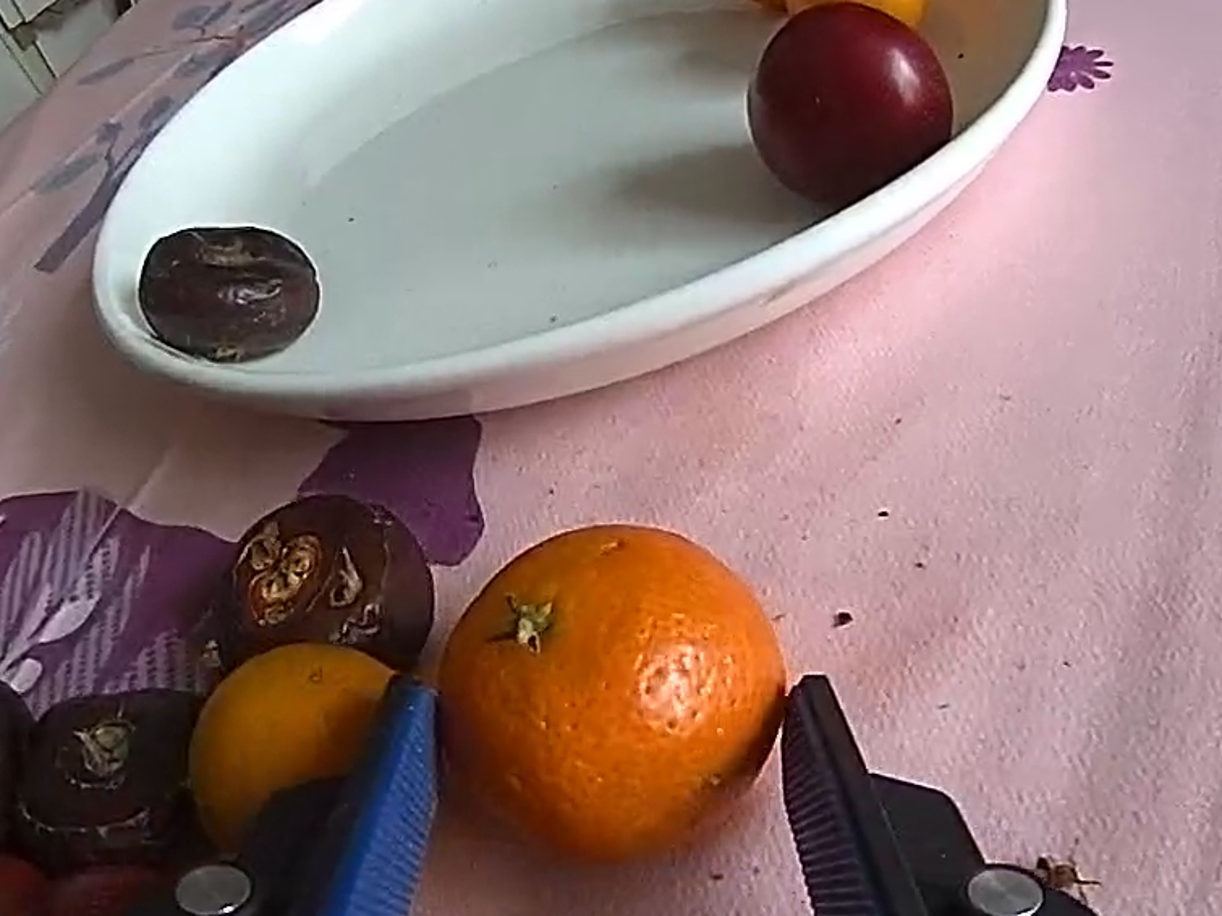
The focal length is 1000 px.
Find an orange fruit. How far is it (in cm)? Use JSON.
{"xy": [611, 690], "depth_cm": 10.6}
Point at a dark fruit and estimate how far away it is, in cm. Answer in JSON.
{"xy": [853, 106], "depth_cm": 17.3}
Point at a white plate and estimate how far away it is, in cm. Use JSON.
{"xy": [504, 141], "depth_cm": 26.1}
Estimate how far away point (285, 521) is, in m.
0.166
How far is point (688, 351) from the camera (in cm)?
16.4
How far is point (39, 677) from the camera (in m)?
0.191
